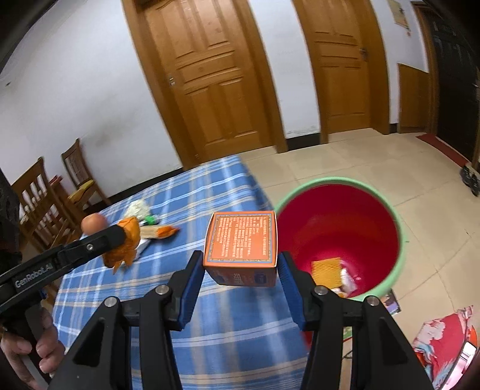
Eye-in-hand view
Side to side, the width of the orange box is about 46 mm.
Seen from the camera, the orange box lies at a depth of 115 mm.
